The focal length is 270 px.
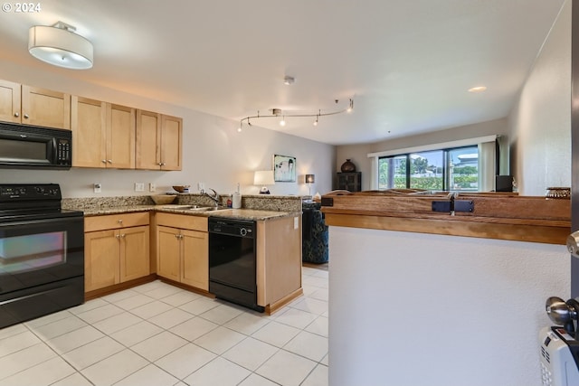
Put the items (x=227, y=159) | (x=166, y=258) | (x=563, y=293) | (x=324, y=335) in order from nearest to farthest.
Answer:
1. (x=563, y=293)
2. (x=324, y=335)
3. (x=166, y=258)
4. (x=227, y=159)

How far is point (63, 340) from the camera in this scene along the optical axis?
6.73ft

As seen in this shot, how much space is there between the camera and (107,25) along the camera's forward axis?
2076mm

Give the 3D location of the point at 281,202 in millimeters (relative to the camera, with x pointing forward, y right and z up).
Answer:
(2928, -83, -107)

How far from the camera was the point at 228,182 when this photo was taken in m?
4.94

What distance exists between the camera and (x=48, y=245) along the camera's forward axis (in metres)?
2.48

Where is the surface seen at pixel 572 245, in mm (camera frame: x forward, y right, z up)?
(458, 475, -88)

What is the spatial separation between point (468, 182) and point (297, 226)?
467 cm

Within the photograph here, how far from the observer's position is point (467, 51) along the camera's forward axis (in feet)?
8.20

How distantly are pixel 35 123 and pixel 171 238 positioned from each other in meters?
1.67

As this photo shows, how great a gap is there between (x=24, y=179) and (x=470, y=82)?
497 cm

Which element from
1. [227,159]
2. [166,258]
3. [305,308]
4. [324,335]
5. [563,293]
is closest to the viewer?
[563,293]

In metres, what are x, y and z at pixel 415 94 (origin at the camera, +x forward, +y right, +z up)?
(3.62, 1.68, 1.31)

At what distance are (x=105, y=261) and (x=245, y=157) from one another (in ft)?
9.80

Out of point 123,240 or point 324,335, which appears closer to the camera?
point 324,335

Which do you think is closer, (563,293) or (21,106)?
(563,293)

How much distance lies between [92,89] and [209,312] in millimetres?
2925

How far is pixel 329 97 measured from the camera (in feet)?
12.2

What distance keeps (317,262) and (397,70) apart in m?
2.72

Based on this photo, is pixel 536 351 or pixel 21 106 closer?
pixel 536 351

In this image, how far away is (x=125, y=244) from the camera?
10.0 ft

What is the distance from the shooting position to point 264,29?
2.13m

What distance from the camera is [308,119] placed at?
4992 millimetres
